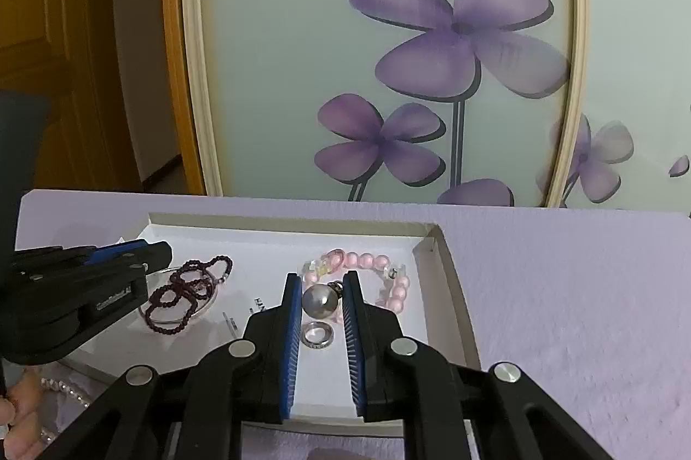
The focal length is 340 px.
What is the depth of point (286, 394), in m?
0.065
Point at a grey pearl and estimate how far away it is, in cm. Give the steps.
Pixel: (318, 301)
Endpoints: (307, 289), (332, 314)
Span in the image = √((332 - 307)² + (314 - 289)²) = 35 px
Physical span ≈ 1.3 cm
Distance = focal length · physical span / span in the image = 340 · 1.3 / 35 = 12.6 cm
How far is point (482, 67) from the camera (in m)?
0.583
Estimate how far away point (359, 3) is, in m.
0.561
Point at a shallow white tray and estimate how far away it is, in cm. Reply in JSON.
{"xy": [272, 249], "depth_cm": 31.0}
